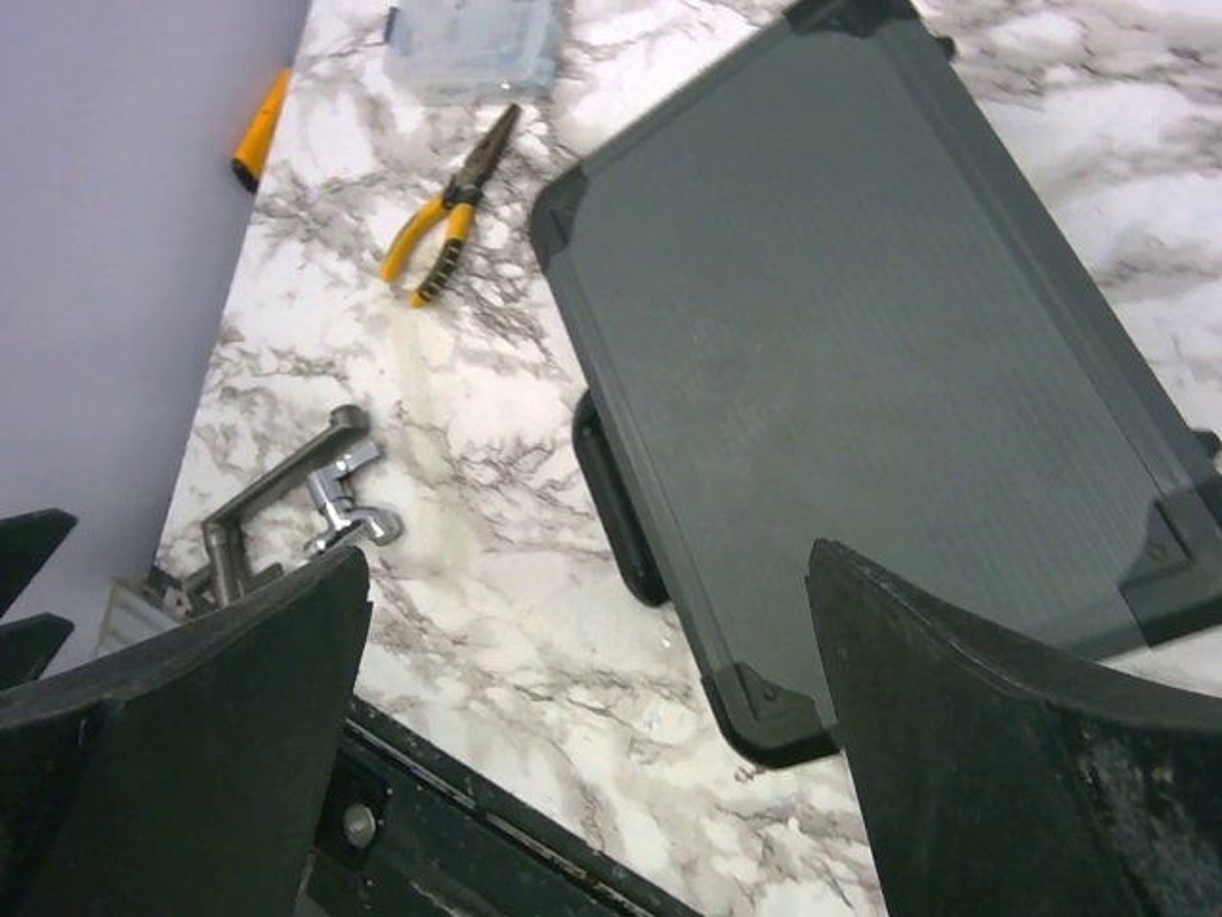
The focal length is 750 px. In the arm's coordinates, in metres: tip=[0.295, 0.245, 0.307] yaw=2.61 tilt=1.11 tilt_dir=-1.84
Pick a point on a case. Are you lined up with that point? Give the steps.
Case: at (846, 339)
Spot straight below the gripper: (860, 580)
Gap right in the picture ≈ 0.021 m
Gap up in the picture ≈ 0.099 m
Picture right, in the arm's axes = (cos(yaw), sin(yaw)) = (cos(2.61), sin(2.61)) = (-0.862, 0.507)
Picture up, in the arm's axes = (-sin(yaw), cos(yaw)) = (-0.507, -0.862)
Move = gap right × picture right + gap up × picture up = 0.021 × (-0.862, 0.507) + 0.099 × (-0.507, -0.862) = (-0.068, -0.075) m
Goal = tip + move = (0.295, 0.245) + (-0.068, -0.075) = (0.227, 0.170) m
Distance to move = √((-0.068)² + (-0.075)²) = 0.101 m
Lined up (within 0.02 m)? 0.101 ≥ 0.02, so no
